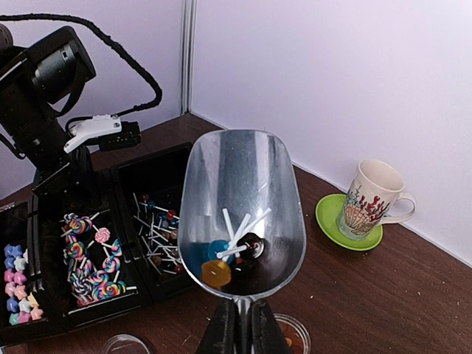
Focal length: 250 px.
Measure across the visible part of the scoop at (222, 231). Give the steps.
True span ≈ 5.8 cm
Endpoints: (179, 231), (304, 231)
Span in the image = 304 - 179 = 125 px
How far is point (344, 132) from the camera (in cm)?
52.5
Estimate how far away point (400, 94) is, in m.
0.41
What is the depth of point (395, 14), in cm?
34.4
